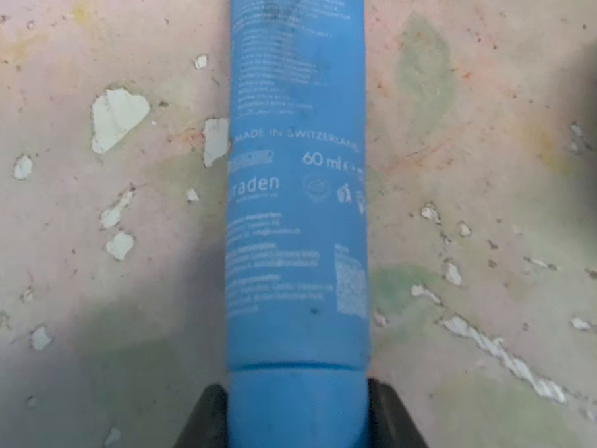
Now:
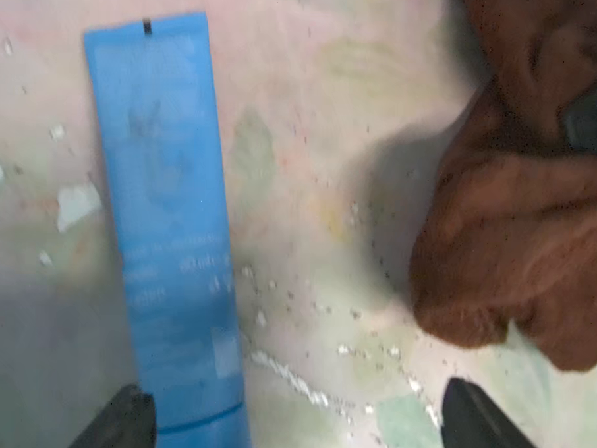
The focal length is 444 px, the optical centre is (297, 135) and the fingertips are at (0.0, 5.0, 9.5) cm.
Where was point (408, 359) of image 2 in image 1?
out of view
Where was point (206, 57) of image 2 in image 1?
out of view
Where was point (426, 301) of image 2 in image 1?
out of view
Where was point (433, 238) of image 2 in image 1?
out of view
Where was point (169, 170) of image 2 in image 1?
[303, 64]
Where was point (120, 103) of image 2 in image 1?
out of view
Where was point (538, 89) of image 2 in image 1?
out of view
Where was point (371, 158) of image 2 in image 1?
[593, 63]
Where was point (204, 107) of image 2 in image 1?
[352, 8]
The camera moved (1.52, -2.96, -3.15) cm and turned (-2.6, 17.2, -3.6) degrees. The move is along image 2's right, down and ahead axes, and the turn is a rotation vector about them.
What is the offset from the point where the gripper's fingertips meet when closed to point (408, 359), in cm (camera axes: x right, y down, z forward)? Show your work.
In image 1: out of view, so can't triangulate
Estimated depth ~ 16.0 cm
Right of the camera ~ 4.0 cm
Down from the camera ~ 7.5 cm
From the fingertips = (right, down, depth) - fingertips = (4.0, 7.5, 16.0) - (0.0, 5.0, 9.5) = (4.0, 2.5, 6.5) cm
Between the fingers? no
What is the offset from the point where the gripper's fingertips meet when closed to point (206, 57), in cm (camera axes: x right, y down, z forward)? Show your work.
In image 1: out of view, so can't triangulate
Estimated depth ~ 15.0 cm
Right of the camera = (x - centre x) * depth / focal length = (206 - 297) * 15.0 / 444 = -3.1 cm
Down from the camera = (y - centre y) * depth / focal length = (57 - 135) * 15.0 / 444 = -2.6 cm
From the fingertips = (right, down, depth) - fingertips = (-3.1, -2.6, 15.0) - (0.0, 5.0, 9.5) = (-3.1, -7.6, 5.5) cm
Between the fingers? no
